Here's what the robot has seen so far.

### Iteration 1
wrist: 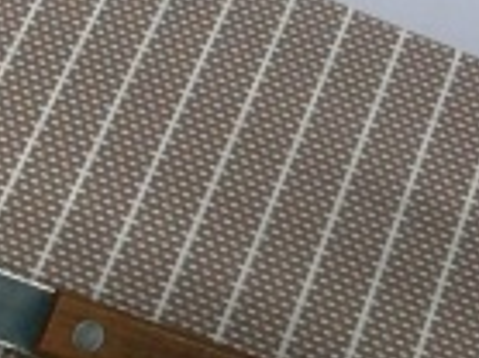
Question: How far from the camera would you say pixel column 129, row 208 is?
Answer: About 152 mm from the camera.

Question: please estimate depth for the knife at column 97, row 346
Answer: The knife at column 97, row 346 sits about 132 mm away.


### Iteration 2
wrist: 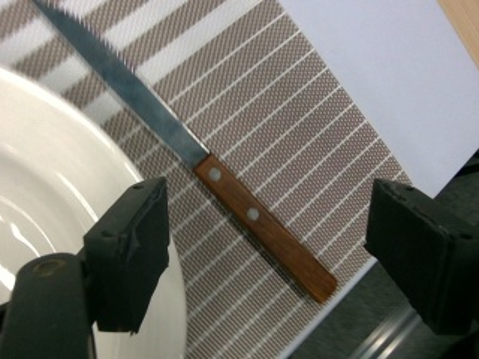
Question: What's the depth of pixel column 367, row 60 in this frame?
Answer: About 190 mm.

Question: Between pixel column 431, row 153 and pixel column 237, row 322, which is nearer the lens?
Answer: Pretty sure it's pixel column 237, row 322.

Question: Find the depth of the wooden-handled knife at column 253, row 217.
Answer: Looks like 162 mm.


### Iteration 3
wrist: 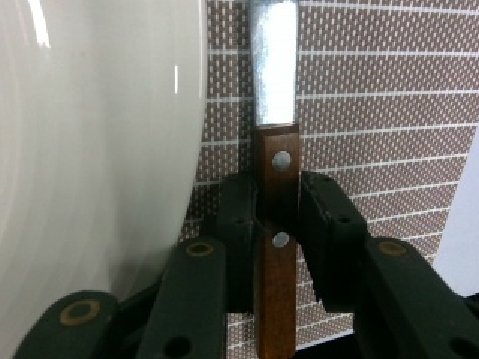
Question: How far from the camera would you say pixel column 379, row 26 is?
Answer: About 98 mm.

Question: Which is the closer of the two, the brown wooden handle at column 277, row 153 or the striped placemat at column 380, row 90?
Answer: The nearer one is the brown wooden handle.

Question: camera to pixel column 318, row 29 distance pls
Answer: 92 mm from the camera.

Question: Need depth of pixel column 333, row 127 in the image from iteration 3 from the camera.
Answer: Pixel column 333, row 127 in the image from iteration 3 sits about 107 mm away.


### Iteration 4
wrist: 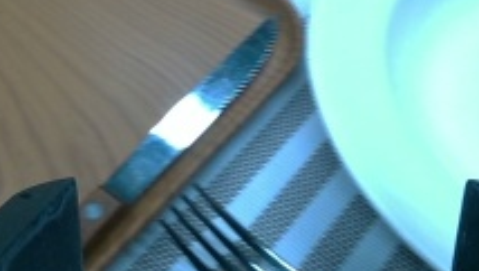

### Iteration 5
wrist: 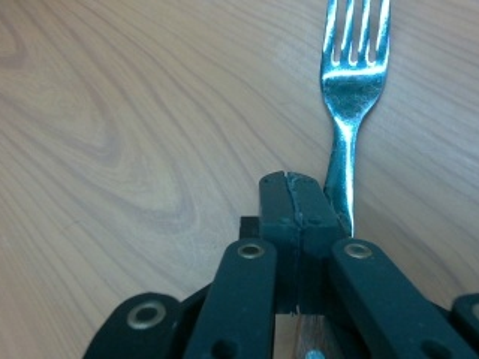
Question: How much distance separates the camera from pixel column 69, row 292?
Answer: The depth is 141 mm.

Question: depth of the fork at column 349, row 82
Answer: About 119 mm from the camera.

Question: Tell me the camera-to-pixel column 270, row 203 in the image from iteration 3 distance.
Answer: 83 mm, roughly.


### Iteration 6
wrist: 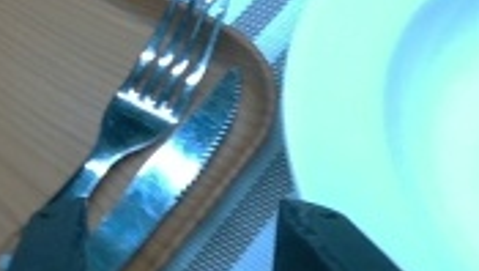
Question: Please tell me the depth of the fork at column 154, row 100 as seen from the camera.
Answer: The camera is 204 mm from the fork at column 154, row 100.

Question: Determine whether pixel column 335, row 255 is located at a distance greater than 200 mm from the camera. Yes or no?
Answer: No

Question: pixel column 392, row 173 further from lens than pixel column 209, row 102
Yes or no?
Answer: No

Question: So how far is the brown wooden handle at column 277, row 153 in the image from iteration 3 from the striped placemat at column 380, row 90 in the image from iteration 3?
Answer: I get 53 mm.

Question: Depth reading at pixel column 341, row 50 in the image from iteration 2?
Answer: The depth is 187 mm.

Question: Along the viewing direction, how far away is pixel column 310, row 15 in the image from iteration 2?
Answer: That's 183 mm.

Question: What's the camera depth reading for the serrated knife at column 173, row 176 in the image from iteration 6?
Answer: The serrated knife at column 173, row 176 in the image from iteration 6 sits about 189 mm away.

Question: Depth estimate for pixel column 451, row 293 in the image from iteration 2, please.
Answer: The camera is 69 mm from pixel column 451, row 293 in the image from iteration 2.

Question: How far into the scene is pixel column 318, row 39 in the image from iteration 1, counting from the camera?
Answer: Maybe 170 mm.

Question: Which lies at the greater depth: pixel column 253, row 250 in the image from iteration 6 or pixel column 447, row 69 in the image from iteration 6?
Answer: Farther: pixel column 447, row 69 in the image from iteration 6

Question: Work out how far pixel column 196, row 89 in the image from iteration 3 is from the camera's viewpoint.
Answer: It's roughly 55 mm from the lens.

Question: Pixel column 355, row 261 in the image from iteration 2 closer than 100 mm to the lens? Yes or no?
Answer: No

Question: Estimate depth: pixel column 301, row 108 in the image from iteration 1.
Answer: Roughly 164 mm from the viewpoint.

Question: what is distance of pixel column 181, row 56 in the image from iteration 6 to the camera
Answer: Looks like 211 mm.

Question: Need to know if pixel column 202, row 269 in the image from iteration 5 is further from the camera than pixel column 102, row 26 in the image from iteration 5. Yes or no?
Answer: No

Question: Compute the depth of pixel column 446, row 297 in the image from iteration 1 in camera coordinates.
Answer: Pixel column 446, row 297 in the image from iteration 1 sits about 155 mm away.

